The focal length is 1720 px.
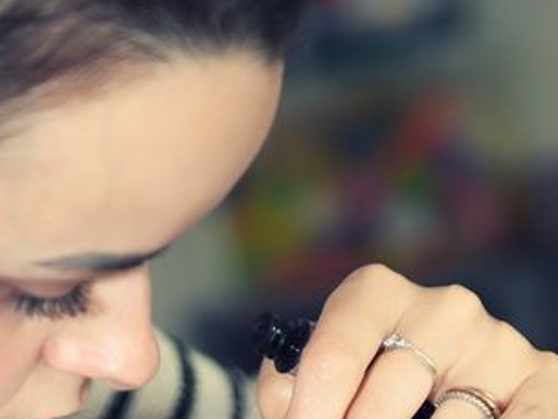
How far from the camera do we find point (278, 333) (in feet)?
3.51

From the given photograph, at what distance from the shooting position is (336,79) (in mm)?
3245

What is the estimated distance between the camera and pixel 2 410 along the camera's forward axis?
930 mm

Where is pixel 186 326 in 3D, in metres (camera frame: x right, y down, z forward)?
(-0.17, 0.21, 3.10)

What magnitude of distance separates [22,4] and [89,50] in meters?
0.04

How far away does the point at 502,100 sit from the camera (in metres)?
3.27

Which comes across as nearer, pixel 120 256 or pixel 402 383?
pixel 120 256

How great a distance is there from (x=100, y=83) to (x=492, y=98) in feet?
8.22

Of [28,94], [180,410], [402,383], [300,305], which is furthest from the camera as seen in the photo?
[300,305]

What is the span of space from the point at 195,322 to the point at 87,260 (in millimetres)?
2201

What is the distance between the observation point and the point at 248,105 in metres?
0.86

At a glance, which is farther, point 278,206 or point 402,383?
point 278,206

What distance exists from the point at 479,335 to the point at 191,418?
1.00 feet

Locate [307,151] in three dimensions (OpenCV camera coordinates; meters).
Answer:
(0.05, -0.11, 3.16)

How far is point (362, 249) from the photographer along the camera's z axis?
3.09 metres

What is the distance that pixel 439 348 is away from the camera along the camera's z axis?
3.51 ft

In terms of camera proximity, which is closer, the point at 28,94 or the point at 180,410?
the point at 28,94

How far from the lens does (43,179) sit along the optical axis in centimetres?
82

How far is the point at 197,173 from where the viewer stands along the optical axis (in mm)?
851

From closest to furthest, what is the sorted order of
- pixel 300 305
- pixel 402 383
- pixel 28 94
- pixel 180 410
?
pixel 28 94 → pixel 402 383 → pixel 180 410 → pixel 300 305

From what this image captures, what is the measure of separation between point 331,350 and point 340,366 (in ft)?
0.04

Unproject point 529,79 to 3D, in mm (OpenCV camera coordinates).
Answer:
(478, -247, 3278)

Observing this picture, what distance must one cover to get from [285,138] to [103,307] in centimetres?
229
